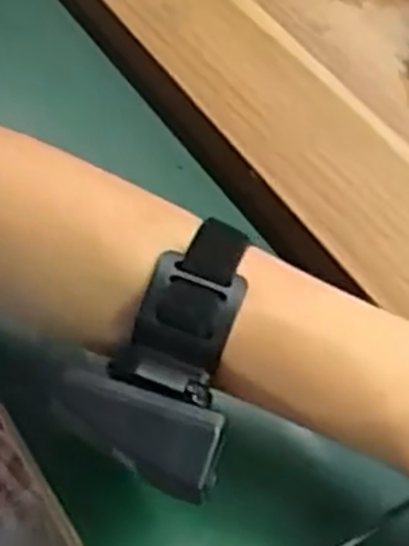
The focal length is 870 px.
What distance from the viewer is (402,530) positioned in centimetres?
39.8

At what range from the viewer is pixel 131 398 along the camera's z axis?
1.112 feet

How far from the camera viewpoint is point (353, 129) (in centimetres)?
51.8

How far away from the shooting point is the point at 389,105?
53.7 cm

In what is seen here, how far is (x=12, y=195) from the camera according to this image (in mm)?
346

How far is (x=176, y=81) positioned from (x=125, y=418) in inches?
10.09

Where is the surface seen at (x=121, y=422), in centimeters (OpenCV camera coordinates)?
(-3.2, 5.8, 33.6)

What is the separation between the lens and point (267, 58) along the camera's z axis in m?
0.538

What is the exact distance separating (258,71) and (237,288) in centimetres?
23.3

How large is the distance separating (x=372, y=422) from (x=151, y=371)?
85 mm

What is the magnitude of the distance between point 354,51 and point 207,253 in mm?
273

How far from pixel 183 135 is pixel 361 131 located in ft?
0.342

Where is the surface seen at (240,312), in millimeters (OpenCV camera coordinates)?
(13, 15, 332)

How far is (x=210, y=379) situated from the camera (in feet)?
1.125

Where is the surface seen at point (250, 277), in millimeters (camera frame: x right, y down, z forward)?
(17, 2, 338)

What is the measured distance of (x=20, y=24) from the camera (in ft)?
1.902

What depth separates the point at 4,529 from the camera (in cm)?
53.0
